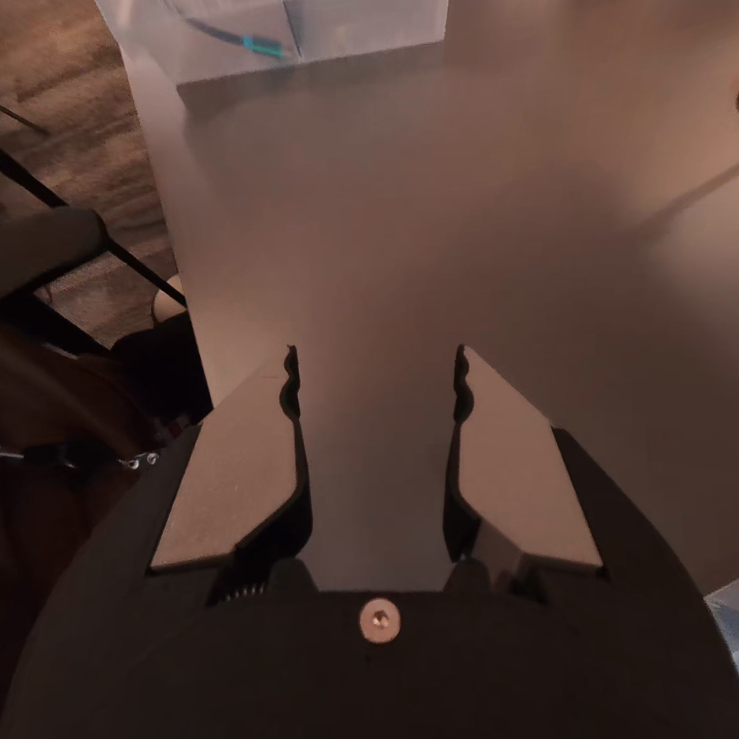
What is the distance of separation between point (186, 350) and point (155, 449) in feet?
0.450

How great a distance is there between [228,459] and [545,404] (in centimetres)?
20.6

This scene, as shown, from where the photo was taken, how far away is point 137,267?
3.175 feet

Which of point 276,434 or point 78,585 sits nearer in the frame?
point 78,585

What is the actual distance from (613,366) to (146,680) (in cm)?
26.5

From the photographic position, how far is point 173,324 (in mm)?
458

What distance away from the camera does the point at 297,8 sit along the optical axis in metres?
0.302

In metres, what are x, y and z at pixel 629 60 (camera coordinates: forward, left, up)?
(0.293, -0.215, 0.255)

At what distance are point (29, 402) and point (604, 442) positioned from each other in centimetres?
43.3

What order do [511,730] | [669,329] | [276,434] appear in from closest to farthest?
1. [511,730]
2. [276,434]
3. [669,329]

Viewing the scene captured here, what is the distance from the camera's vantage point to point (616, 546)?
62 millimetres

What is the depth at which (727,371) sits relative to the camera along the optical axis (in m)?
0.214

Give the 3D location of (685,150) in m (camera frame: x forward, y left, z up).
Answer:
(0.262, -0.237, 0.163)

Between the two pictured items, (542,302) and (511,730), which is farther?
(542,302)

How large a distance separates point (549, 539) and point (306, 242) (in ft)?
0.898

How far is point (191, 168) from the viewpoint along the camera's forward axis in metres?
0.327

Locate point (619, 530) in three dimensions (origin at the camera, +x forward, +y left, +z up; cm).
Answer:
(6.4, -4.8, -3.1)

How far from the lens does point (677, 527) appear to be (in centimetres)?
19.5

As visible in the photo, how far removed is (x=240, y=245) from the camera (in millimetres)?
295

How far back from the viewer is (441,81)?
31.5 cm

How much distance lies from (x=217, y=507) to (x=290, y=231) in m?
0.265

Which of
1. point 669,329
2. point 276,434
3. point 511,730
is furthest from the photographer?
point 669,329

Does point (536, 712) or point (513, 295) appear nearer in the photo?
point (536, 712)
